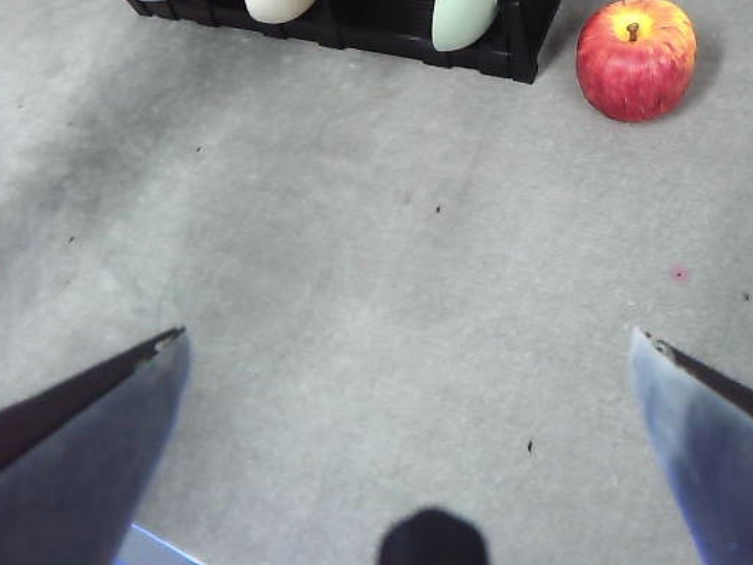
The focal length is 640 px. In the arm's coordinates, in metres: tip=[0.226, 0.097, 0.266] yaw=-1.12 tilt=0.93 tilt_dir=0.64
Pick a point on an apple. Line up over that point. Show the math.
Apple: at (638, 59)
Going straight down, the gripper lands at: (532, 503)
Error right in the picture ≈ 0.087 m
Error up in the picture ≈ 0.228 m
Picture right, in the arm's axes = (cos(yaw), sin(yaw)) = (cos(-1.12), sin(-1.12)) = (0.436, -0.900)
Picture up, in the arm's axes = (-sin(yaw), cos(yaw)) = (0.900, 0.436)
Move = error right · picture right + error up · picture up = 0.087 · (0.436, -0.900) + 0.228 · (0.900, 0.436) = (0.243, 0.021) m
Goal = tip + move = (0.226, 0.097) + (0.243, 0.021) = (0.469, 0.118) m
Distance to move = √(0.243² + 0.021²) = 0.244 m
Lined up before moving (within 0.02 m)? 0.244 ≥ 0.02, so no
